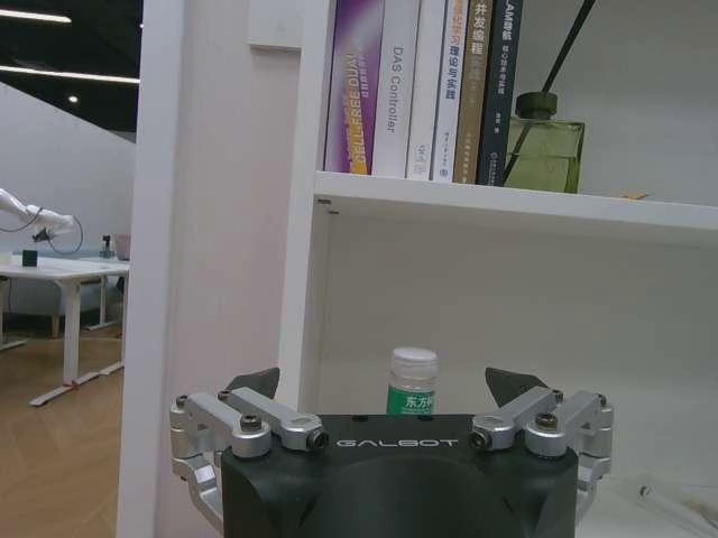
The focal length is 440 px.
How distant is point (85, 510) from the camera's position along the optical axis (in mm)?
1595

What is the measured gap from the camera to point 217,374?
0.603m

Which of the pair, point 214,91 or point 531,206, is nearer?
point 531,206

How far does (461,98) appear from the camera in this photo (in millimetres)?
385

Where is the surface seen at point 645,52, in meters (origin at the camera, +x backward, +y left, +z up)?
(-0.565, -0.369, 0.287)

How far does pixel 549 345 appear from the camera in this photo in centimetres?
58.9

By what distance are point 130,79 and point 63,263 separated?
3213 millimetres

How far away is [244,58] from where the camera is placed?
572 millimetres

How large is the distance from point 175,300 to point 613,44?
0.663 metres

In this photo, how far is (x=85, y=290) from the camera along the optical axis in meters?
3.974

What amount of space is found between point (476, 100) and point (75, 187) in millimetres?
4912

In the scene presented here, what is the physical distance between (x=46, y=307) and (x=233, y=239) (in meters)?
3.783

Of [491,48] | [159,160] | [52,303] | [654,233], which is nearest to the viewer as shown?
[491,48]

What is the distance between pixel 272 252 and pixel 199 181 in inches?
5.29

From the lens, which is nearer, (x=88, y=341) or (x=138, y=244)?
(x=138, y=244)

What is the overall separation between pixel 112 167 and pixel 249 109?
508.8 cm

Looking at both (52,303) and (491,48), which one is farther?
(52,303)

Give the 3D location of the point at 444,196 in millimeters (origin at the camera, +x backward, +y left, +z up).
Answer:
(-337, -65, 59)

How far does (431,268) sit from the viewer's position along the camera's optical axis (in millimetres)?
580

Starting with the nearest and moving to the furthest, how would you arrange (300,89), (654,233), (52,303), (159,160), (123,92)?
(300,89)
(654,233)
(159,160)
(52,303)
(123,92)

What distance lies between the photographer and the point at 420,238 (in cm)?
57.6

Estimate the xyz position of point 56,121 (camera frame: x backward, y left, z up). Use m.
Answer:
(-4.109, 2.818, 1.431)

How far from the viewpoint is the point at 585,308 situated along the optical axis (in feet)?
1.922
